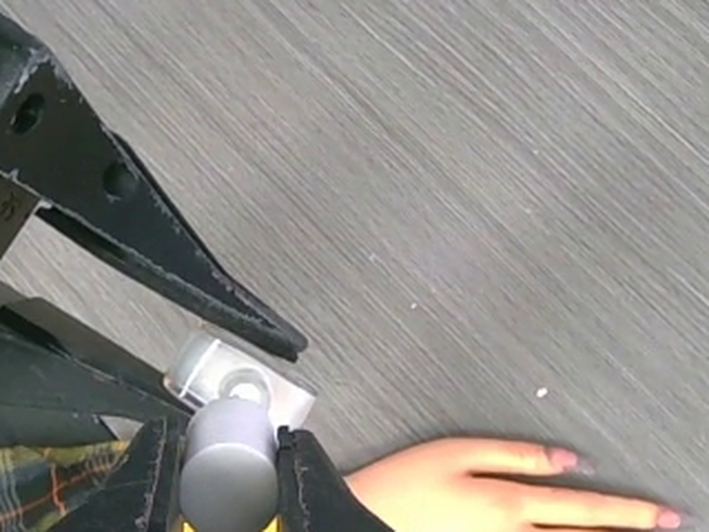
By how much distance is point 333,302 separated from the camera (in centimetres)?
47.5

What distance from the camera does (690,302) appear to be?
461 mm

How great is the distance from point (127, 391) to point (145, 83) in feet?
1.126

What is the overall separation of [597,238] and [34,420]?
1.063 ft

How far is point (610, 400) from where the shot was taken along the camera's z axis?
1.501ft

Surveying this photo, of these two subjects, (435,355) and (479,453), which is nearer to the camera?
(479,453)

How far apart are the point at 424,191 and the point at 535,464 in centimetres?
15.4

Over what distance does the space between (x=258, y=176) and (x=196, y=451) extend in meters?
0.371

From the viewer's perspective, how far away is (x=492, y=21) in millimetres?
488

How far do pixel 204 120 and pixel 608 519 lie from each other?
30.0 centimetres

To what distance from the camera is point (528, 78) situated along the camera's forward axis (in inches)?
19.01

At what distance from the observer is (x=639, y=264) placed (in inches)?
18.33

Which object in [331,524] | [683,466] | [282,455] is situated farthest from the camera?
[683,466]

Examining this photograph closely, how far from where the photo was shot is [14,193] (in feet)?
0.637

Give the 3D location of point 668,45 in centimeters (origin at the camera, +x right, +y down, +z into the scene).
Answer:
(16.1, -11.3, 47.9)

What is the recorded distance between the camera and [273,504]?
0.126 metres

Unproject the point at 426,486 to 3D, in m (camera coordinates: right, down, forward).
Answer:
(0.035, 0.109, 0.429)

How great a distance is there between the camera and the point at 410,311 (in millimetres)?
471

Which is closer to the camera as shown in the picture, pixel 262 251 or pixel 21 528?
pixel 21 528

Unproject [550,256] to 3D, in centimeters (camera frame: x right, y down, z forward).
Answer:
(10.1, -0.4, 47.0)

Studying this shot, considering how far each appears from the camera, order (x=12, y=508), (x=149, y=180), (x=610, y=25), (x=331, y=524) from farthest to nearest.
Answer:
1. (x=610, y=25)
2. (x=12, y=508)
3. (x=149, y=180)
4. (x=331, y=524)

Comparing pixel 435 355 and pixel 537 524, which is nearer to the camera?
pixel 537 524

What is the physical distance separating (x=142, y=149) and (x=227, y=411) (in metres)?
0.382
